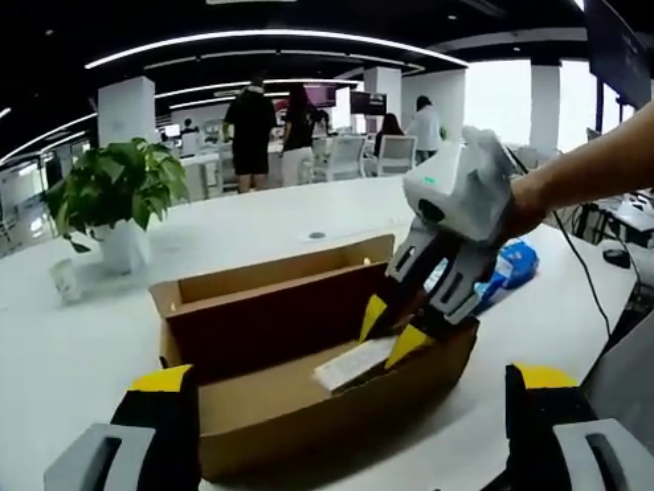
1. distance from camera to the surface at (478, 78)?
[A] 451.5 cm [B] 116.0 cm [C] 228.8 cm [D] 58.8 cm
A
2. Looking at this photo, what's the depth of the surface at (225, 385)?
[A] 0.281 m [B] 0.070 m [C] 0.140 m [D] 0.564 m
A
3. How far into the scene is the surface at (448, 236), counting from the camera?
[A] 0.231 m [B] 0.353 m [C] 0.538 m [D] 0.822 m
A
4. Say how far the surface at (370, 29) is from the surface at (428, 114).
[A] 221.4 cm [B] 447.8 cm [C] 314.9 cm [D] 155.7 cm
A
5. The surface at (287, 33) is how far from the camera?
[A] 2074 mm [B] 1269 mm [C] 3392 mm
C
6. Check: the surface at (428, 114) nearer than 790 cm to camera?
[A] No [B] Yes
B
